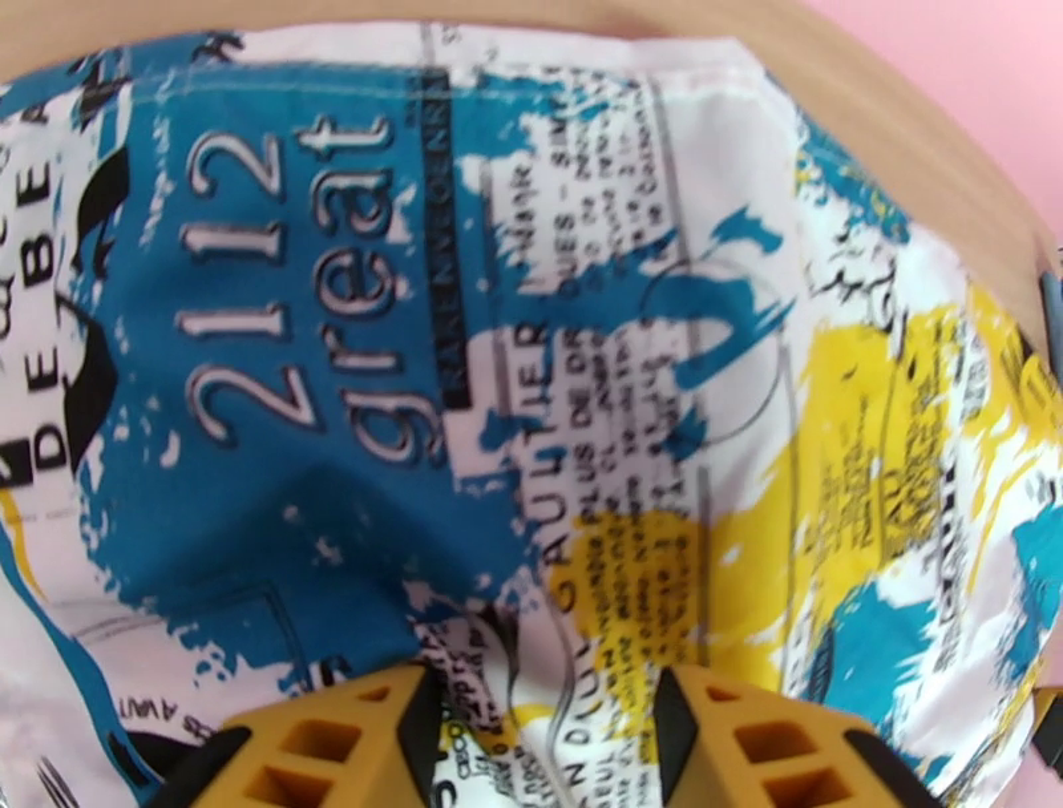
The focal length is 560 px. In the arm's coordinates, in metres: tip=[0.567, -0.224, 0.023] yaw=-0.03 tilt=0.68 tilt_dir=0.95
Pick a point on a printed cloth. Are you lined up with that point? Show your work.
Printed cloth: at (518, 360)
Spot straight below the gripper: (548, 686)
Gap right in the image ≈ -0.005 m
Gap up in the image ≈ 0.058 m
Image right, in the arm's axes = (cos(yaw), sin(yaw)) = (cos(-0.03), sin(-0.03)) = (1.000, -0.030)
Image up, in the arm's axes = (-sin(yaw), cos(yaw)) = (0.030, 1.000)
Move = gap right × image right + gap up × image up = -0.005 × (1.000, -0.030) + 0.058 × (0.030, 1.000) = (-0.003, 0.058) m
Goal = tip + move = (0.567, -0.224) + (-0.003, 0.058) = (0.564, -0.166) m
Length of the move = √((-0.003)² + 0.058²) = 0.058 m
Lined up (within 0.02 m)? 0.058 ≥ 0.02, so no
